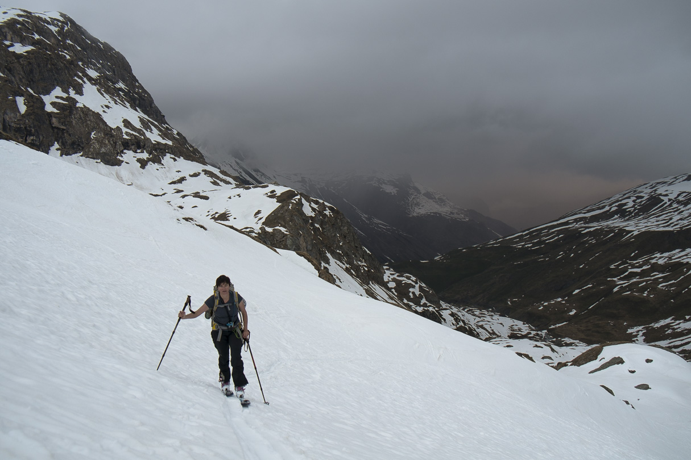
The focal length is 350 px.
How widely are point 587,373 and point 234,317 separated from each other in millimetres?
55554

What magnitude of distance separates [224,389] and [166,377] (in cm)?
144

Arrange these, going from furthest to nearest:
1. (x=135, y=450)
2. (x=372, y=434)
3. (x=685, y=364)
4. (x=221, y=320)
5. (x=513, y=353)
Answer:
(x=685, y=364)
(x=513, y=353)
(x=372, y=434)
(x=221, y=320)
(x=135, y=450)

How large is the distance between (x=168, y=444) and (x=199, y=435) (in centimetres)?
73

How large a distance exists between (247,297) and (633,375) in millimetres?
49933

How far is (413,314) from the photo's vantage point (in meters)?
33.5

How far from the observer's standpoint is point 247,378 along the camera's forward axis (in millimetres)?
11734

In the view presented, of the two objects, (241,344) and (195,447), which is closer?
(195,447)

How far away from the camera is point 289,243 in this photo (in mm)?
79938

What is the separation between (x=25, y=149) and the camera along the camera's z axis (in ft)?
123

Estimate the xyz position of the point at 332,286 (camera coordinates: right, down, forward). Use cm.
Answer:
(-156, 676, 4209)

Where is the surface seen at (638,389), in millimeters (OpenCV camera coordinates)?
(33853, 18403, 40656)

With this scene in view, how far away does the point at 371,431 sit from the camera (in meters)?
10.6

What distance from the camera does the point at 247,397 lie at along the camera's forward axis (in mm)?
9703

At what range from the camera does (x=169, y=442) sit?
5711mm

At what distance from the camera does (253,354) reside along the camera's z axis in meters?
14.4

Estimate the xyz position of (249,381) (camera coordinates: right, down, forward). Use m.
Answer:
(-3.12, 4.94, 11.45)

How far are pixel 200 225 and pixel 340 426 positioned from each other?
124ft

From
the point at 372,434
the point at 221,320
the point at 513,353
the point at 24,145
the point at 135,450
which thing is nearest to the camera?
the point at 135,450

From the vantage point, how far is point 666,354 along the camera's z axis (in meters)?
49.3

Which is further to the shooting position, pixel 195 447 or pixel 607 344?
pixel 607 344

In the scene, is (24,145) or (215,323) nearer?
(215,323)

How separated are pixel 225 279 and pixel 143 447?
398 cm
